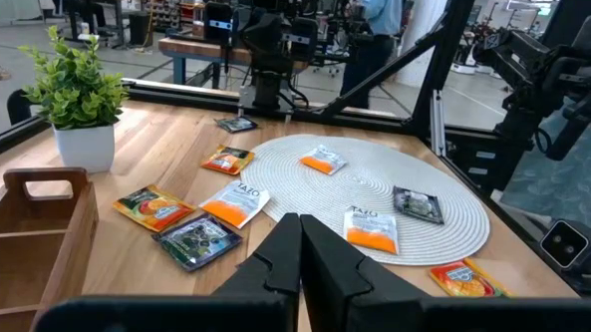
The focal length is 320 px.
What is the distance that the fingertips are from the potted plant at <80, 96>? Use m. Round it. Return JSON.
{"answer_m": 0.39}

